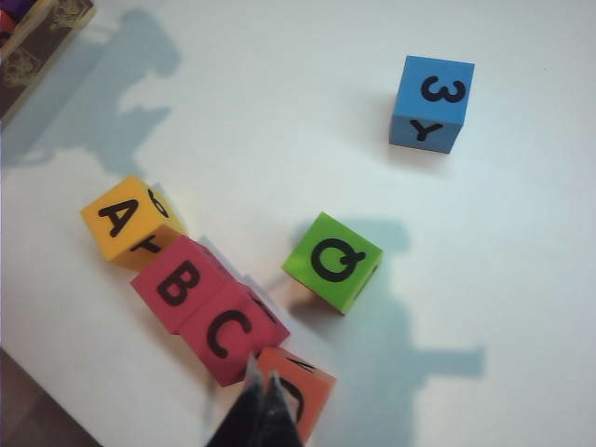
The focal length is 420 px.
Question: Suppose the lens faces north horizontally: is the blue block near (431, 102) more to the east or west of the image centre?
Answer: east

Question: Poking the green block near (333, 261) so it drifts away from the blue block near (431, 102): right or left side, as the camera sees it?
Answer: right

